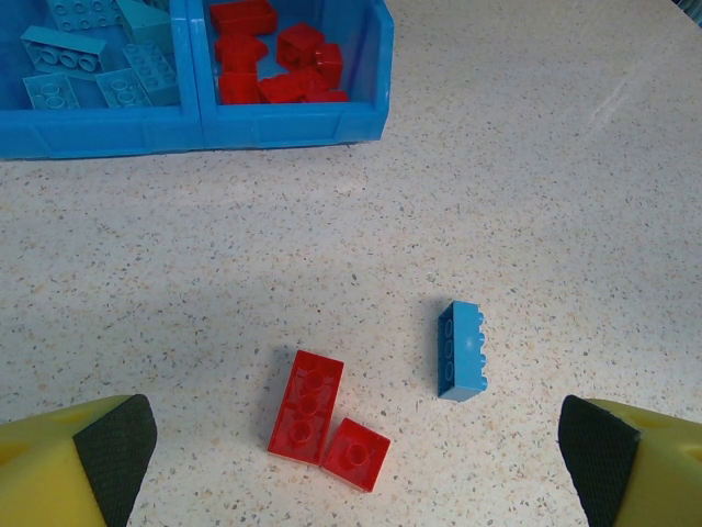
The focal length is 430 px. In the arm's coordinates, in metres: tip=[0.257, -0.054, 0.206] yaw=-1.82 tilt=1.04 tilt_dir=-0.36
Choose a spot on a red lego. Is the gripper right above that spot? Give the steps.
Red lego: at (298, 438)
Going straight down, the gripper lands at: (294, 488)
Offset right in the image ≈ -0.001 m
Offset up in the image ≈ 0.024 m
Image right, in the arm's axes = (cos(yaw), sin(yaw)) = (cos(-1.82), sin(-1.82)) = (-0.247, -0.969)
Image up, in the arm's axes = (-sin(yaw), cos(yaw)) = (0.969, -0.247)
Move = offset right × image right + offset up × image up = -0.001 × (-0.247, -0.969) + 0.024 × (0.969, -0.247) = (0.024, -0.005) m
New position = tip + move = (0.257, -0.054) + (0.024, -0.005) = (0.281, -0.059) m
Length of the move = √(0.024² + (-0.005)²) = 0.025 m
Lined up (within 0.02 m)? 0.025 ≥ 0.02, so no
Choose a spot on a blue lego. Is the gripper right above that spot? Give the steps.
Blue lego: at (462, 361)
Going straight down, the gripper lands at: (294, 488)
Offset right in the image ≈ 0.103 m
Offset up in the image ≈ 0.076 m
Image right, in the arm's axes = (cos(yaw), sin(yaw)) = (cos(-1.82), sin(-1.82)) = (-0.247, -0.969)
Image up, in the arm's axes = (-sin(yaw), cos(yaw)) = (0.969, -0.247)
Move = offset right × image right + offset up × image up = 0.103 × (-0.247, -0.969) + 0.076 × (0.969, -0.247) = (0.048, -0.119) m
New position = tip + move = (0.257, -0.054) + (0.048, -0.119) = (0.305, -0.173) m
Length of the move = √(0.048² + (-0.119)²) = 0.128 m
Lined up (within 0.02 m)? 0.128 ≥ 0.02, so no
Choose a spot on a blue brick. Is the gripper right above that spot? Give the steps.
Blue brick: at (57, 52)
Going straight down, the gripper lands at: (294, 488)
Offset right in the image ≈ -0.234 m
Offset up in the image ≈ 0.324 m
Image right, in the arm's axes = (cos(yaw), sin(yaw)) = (cos(-1.82), sin(-1.82)) = (-0.247, -0.969)
Image up, in the arm's axes = (-sin(yaw), cos(yaw)) = (0.969, -0.247)
Move = offset right × image right + offset up × image up = -0.234 × (-0.247, -0.969) + 0.324 × (0.969, -0.247) = (0.372, 0.147) m
New position = tip + move = (0.257, -0.054) + (0.372, 0.147) = (0.629, 0.093) m
Length of the move = √(0.372² + 0.147²) = 0.400 m
Lined up (within 0.02 m)? 0.400 ≥ 0.02, so no
